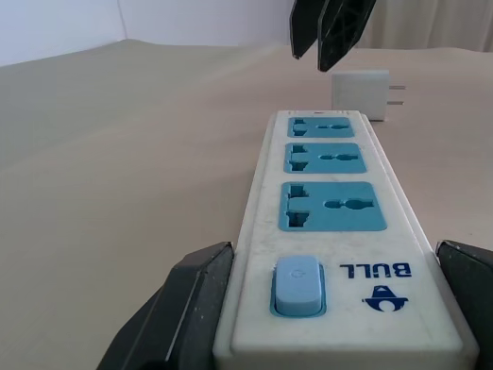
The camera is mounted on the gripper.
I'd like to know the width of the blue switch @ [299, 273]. 0.011 meters
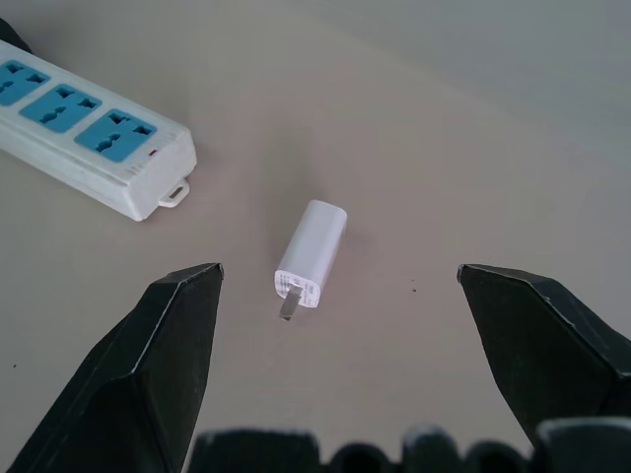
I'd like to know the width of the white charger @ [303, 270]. 0.024 meters
